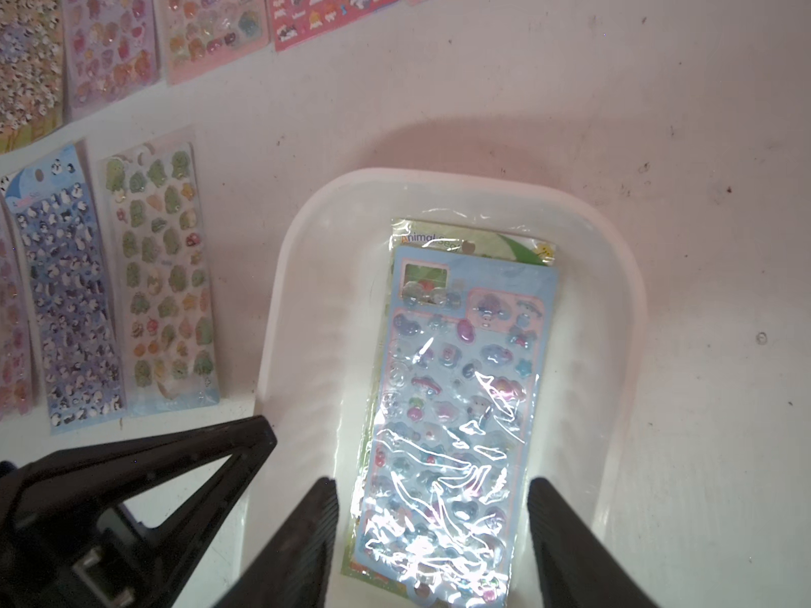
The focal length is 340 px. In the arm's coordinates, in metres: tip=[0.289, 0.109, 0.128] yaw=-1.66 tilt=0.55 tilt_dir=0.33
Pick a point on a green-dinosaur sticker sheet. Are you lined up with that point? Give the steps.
Green-dinosaur sticker sheet: at (164, 315)
Going straight down, the gripper lands at: (479, 399)
Offset right in the image ≈ -0.249 m
Offset up in the image ≈ 0.046 m
Image right, in the arm's axes = (cos(yaw), sin(yaw)) = (cos(-1.66), sin(-1.66)) = (-0.089, -0.996)
Image up, in the arm's axes = (-sin(yaw), cos(yaw)) = (0.996, -0.089)
Move = offset right × image right + offset up × image up = -0.249 × (-0.089, -0.996) + 0.046 × (0.996, -0.089) = (0.068, 0.244) m
Goal = tip + move = (0.289, 0.109) + (0.068, 0.244) = (0.357, 0.353) m
Length of the move = √(0.068² + 0.244²) = 0.253 m
Lined up (within 0.02 m)? 0.253 ≥ 0.02, so no
